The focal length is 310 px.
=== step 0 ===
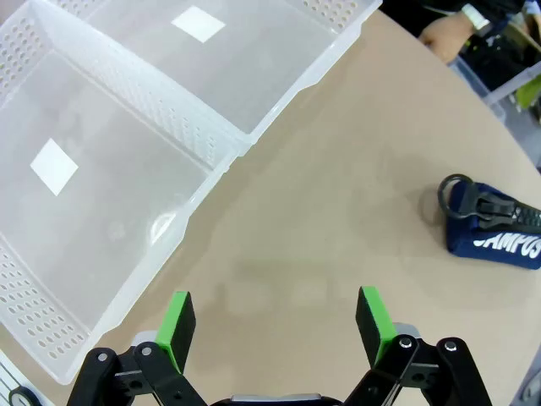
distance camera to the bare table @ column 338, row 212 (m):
0.277
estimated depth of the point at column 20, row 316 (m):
0.167
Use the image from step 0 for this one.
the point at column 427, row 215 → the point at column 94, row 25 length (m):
0.426
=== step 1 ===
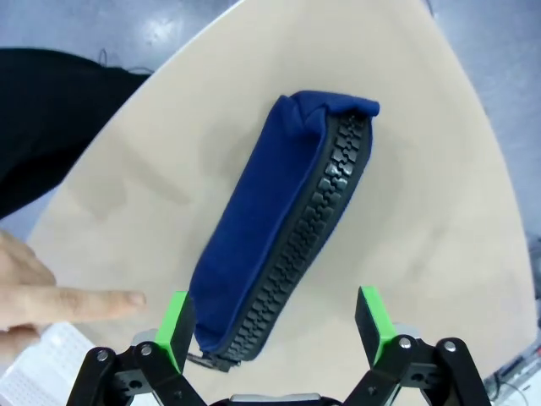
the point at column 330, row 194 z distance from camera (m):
0.150
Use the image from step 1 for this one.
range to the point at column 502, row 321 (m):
0.314
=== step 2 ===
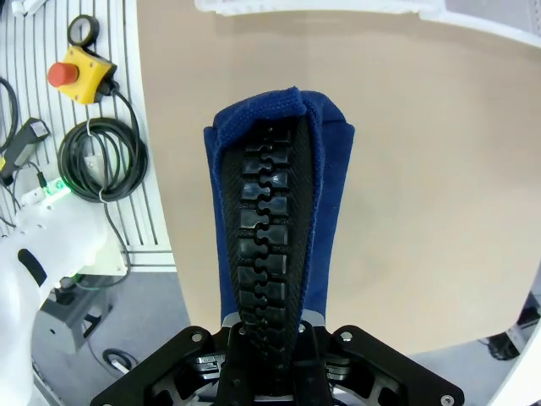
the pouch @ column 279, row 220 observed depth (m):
0.079
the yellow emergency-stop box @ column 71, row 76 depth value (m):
0.352
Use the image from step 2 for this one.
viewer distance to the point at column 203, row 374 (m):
0.098
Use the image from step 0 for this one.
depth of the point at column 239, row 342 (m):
0.247
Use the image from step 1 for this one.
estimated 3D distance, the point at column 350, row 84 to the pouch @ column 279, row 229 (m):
0.130
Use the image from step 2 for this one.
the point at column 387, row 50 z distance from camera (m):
0.284
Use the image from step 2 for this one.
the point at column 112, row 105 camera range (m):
0.442
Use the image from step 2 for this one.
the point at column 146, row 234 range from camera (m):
0.531
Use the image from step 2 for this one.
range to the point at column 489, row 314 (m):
0.424
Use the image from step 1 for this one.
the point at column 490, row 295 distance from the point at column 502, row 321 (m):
0.072
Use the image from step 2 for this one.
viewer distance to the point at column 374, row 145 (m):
0.326
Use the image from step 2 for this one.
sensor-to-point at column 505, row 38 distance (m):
0.259
